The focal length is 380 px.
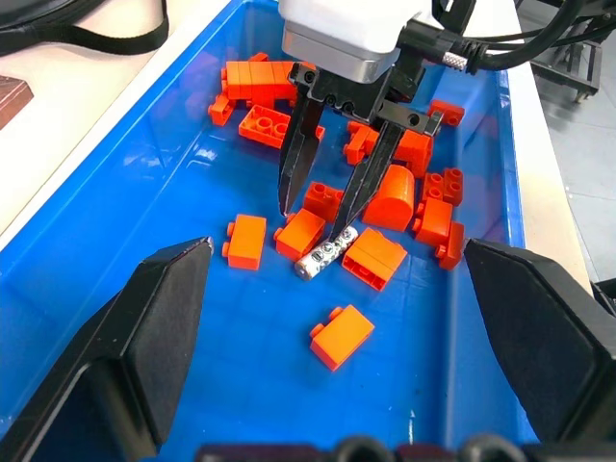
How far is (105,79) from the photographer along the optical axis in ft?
1.03

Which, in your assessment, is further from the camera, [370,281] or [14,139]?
[14,139]

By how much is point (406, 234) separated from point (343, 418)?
0.12 meters

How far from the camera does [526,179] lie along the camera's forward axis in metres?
0.31

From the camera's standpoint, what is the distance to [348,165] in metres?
0.29

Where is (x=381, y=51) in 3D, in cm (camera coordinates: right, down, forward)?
(2.6, -6.3, 13.1)

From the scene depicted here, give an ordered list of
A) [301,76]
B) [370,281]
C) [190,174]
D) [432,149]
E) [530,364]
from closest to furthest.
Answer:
[530,364]
[301,76]
[370,281]
[190,174]
[432,149]

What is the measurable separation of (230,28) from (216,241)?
176 mm

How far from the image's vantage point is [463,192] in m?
0.27

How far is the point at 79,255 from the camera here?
0.19 meters

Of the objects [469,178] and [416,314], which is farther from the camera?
[469,178]

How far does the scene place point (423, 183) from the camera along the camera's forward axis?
276 mm

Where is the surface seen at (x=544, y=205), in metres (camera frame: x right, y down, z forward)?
(0.188, -0.022, 0.299)

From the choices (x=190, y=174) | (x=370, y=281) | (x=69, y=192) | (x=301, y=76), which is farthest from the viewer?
(x=190, y=174)

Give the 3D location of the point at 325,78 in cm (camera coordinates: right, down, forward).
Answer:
(0.9, -7.8, 19.0)

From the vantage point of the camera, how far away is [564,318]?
0.07m

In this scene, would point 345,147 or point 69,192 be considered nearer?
point 69,192

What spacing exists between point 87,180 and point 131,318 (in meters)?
0.15

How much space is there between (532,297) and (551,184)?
29.4 cm

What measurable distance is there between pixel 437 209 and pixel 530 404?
19.2 cm

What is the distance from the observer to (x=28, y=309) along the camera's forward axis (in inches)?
6.53

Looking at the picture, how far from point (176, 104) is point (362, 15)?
159mm

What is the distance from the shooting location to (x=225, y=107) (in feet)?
0.95
